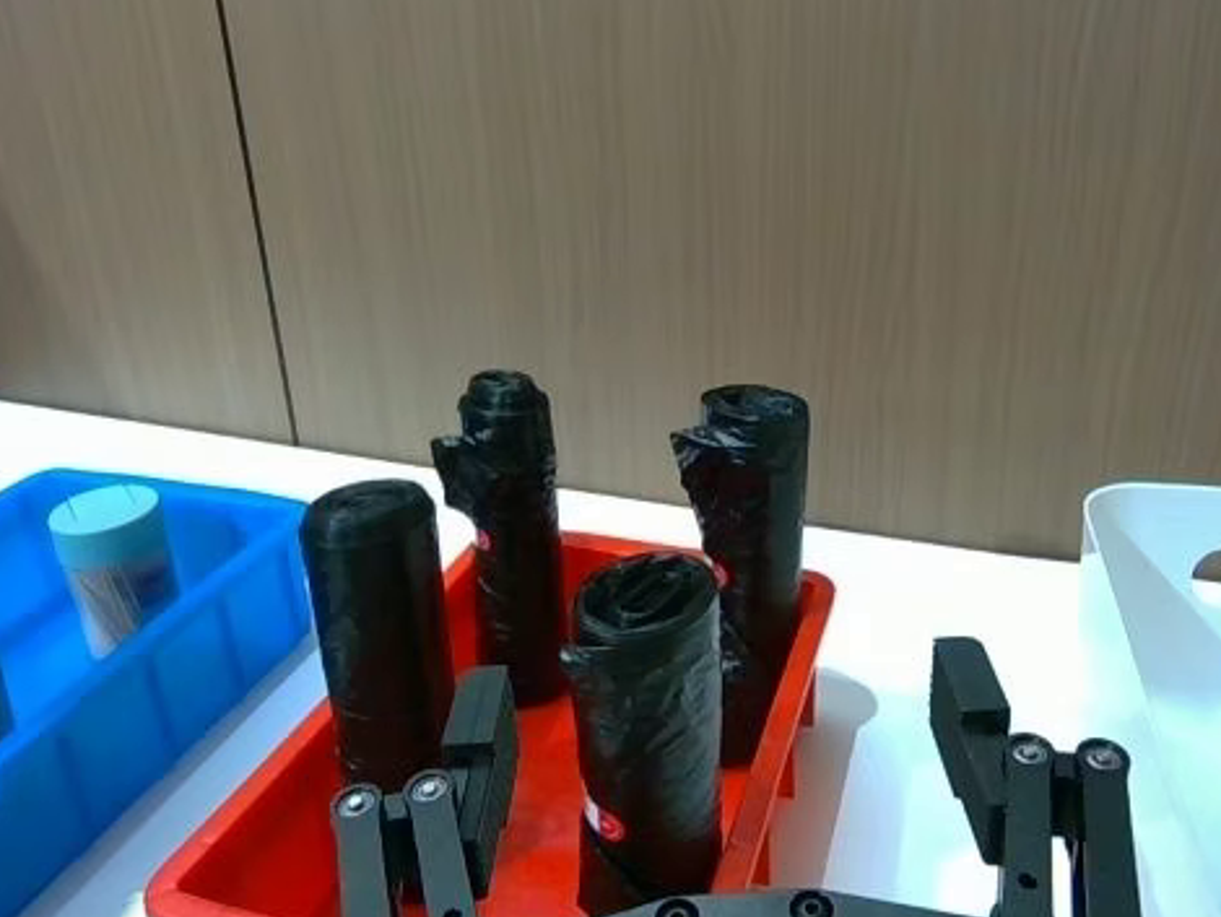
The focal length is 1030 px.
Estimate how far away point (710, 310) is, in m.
0.626
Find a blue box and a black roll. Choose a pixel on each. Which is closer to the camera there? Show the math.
Blue box: at (107, 726), depth: about 41.5 cm
Black roll: at (642, 663), depth: about 28.0 cm
Depths: 28.0 < 41.5
Closer to the camera: black roll
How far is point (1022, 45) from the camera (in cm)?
51.8
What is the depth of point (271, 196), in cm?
69.5
